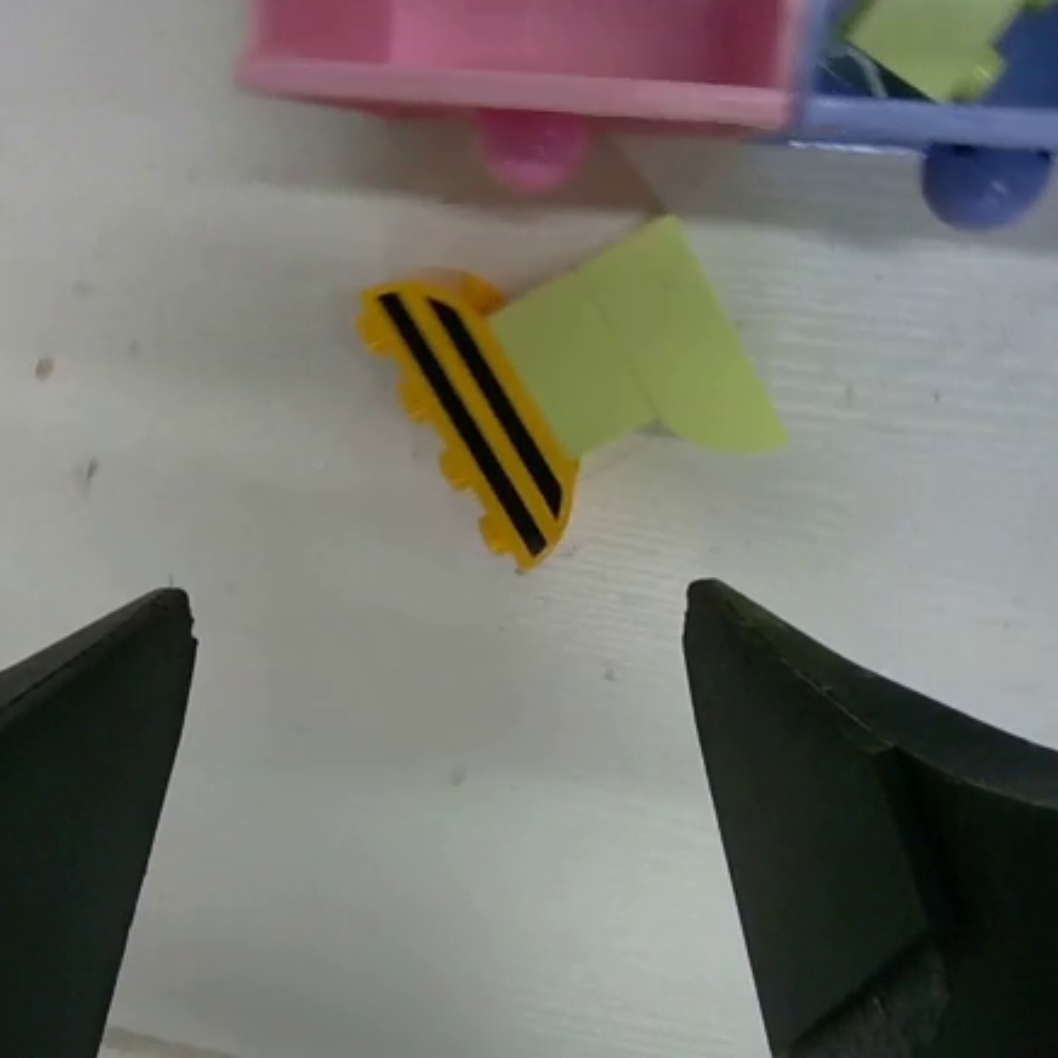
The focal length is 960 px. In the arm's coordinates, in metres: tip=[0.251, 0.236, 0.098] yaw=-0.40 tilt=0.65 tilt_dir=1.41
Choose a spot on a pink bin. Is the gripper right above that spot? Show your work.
Pink bin: at (539, 15)
Spot straight below the gripper: (484, 524)
Error right in the picture ≈ 0.008 m
Error up in the picture ≈ 0.098 m
Picture right, in the arm's axes = (cos(yaw), sin(yaw)) = (cos(-0.40), sin(-0.40)) = (0.921, -0.389)
Picture up, in the arm's axes = (-sin(yaw), cos(yaw)) = (0.389, 0.921)
Move = error right * picture right + error up * picture up = 0.008 * (0.921, -0.389) + 0.098 * (0.389, 0.921) = (0.045, 0.087) m
Goal = tip + move = (0.251, 0.236) + (0.045, 0.087) = (0.296, 0.323) m
Length of the move = sqrt(0.045^2 + 0.087^2) = 0.098 m
Lined up (within 0.02 m)? 0.098 >= 0.02, so no
